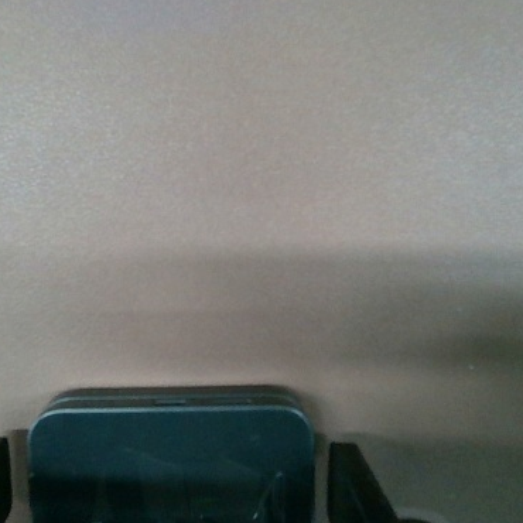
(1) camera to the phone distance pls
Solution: 0.142 m.
